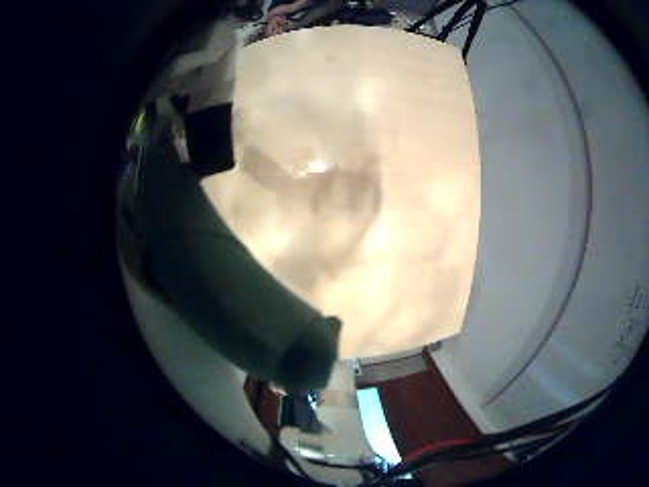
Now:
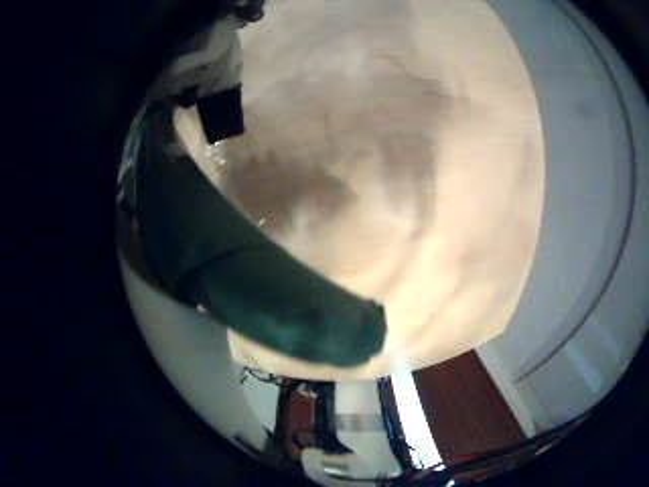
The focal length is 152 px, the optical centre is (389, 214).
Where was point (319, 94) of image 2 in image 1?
[366, 170]
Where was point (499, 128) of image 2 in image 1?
[447, 194]
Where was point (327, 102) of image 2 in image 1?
[369, 175]
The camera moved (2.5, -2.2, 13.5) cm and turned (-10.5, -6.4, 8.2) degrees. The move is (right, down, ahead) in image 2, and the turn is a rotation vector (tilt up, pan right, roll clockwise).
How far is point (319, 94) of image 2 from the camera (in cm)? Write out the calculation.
Match in image 1: (366, 170)
Lens distortion: too large to triangulate
Depth ≈ 8.2 cm
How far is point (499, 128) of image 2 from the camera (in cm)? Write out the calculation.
Match in image 1: (447, 194)
Lens distortion: too large to triangulate
Depth ≈ 10.7 cm
